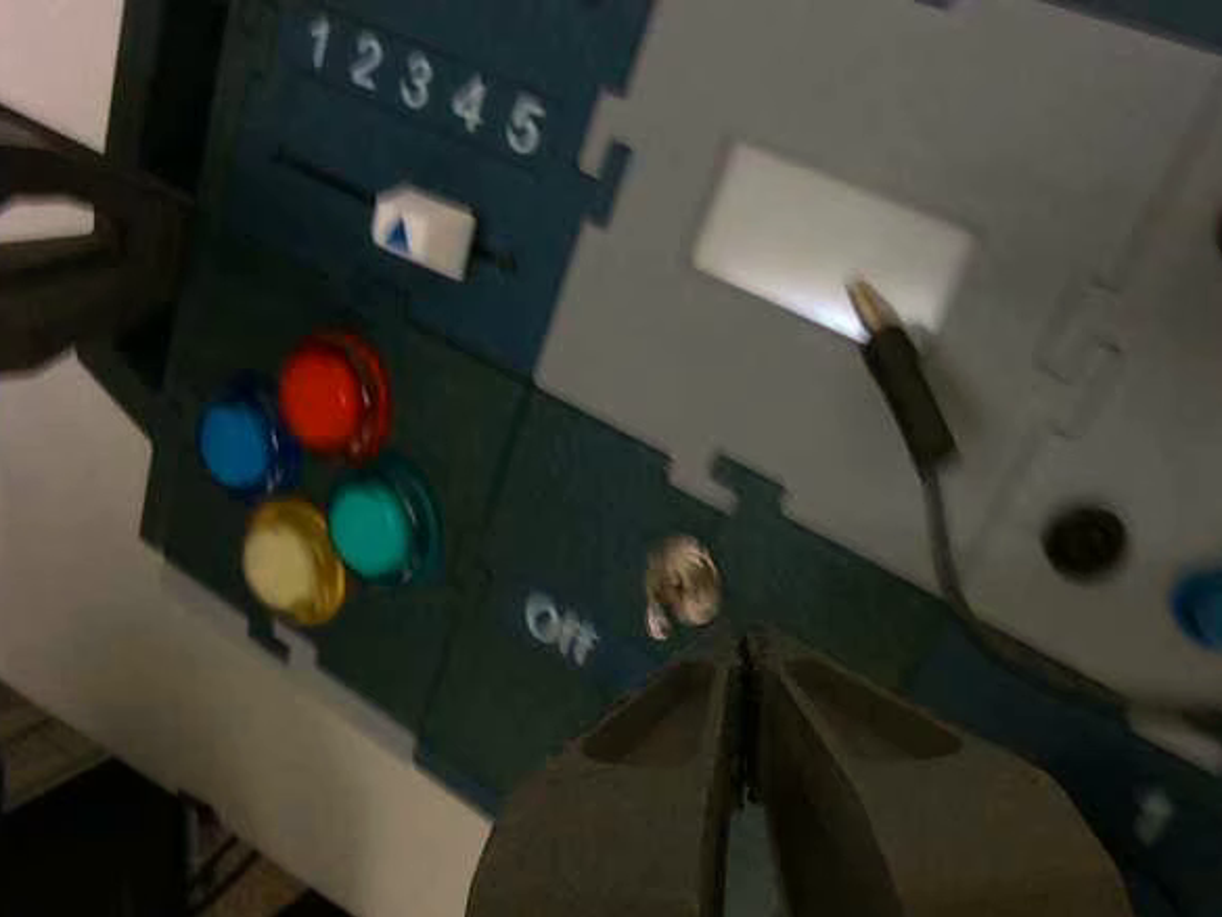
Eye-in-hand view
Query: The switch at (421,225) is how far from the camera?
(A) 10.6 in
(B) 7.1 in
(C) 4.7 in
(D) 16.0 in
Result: B
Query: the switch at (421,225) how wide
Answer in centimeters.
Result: 1.4 cm
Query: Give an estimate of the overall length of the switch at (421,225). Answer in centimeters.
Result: 2.1 cm
